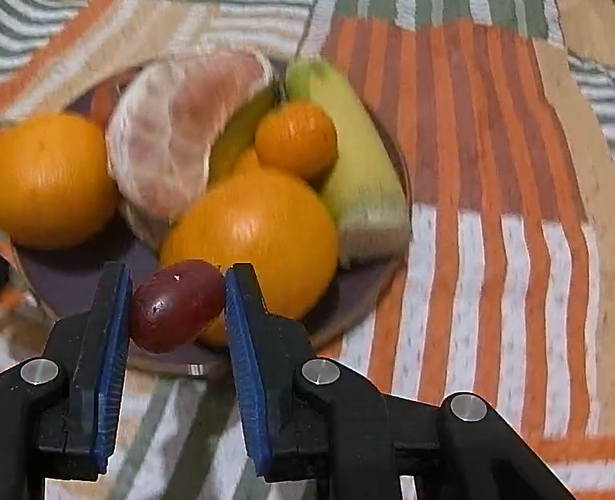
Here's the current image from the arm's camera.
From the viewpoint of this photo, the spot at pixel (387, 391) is 19.3 centimeters away.
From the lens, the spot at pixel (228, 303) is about 11.0 centimeters away.
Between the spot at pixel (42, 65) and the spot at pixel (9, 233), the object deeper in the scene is the spot at pixel (42, 65).
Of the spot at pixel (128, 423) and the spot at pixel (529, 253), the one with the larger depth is the spot at pixel (529, 253).
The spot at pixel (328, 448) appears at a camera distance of 7.3 centimeters.
